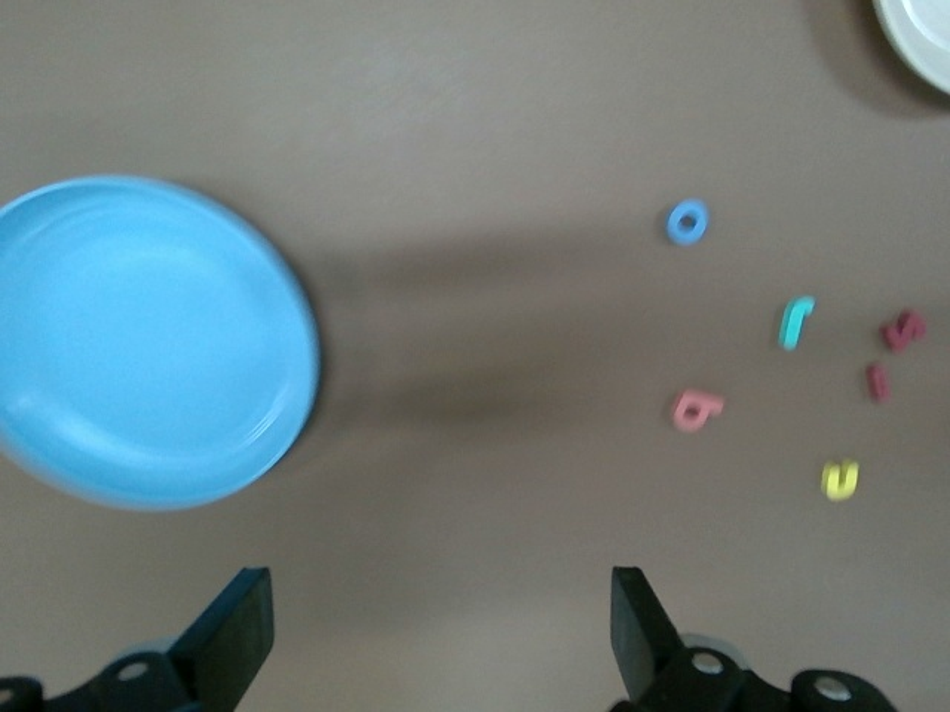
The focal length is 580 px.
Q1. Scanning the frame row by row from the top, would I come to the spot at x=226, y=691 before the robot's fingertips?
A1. no

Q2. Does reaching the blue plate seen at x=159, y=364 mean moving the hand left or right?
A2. left

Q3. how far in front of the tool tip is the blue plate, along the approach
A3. 194 mm

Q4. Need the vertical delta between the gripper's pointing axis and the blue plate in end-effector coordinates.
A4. up by 44 mm

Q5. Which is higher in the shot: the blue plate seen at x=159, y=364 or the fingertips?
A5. the blue plate seen at x=159, y=364

